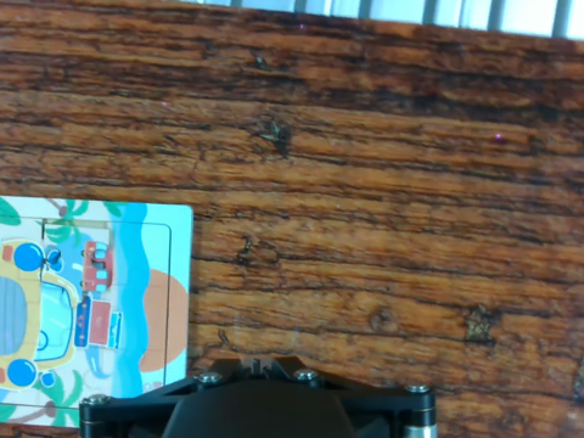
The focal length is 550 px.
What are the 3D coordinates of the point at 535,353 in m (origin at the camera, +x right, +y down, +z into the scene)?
(0.154, 0.085, 0.358)

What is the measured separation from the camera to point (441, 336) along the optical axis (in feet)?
1.17

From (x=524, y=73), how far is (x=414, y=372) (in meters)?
0.20

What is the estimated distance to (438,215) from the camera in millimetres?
354

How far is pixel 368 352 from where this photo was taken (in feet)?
1.17

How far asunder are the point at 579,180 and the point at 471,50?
10.5 centimetres

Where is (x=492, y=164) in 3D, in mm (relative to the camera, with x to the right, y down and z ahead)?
(125, -34, 353)

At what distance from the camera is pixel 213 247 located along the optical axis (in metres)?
0.35

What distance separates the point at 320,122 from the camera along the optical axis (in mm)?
351

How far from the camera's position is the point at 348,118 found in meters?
0.35

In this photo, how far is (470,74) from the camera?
351 mm

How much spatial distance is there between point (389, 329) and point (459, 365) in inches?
1.96

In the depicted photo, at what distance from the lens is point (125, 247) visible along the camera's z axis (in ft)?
1.14

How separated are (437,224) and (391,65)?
4.10 inches

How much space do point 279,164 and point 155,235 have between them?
0.300ft

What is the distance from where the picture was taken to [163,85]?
0.35 m

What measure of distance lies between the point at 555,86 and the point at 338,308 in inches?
7.55

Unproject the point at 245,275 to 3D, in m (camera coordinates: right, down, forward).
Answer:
(-0.030, 0.037, 0.354)
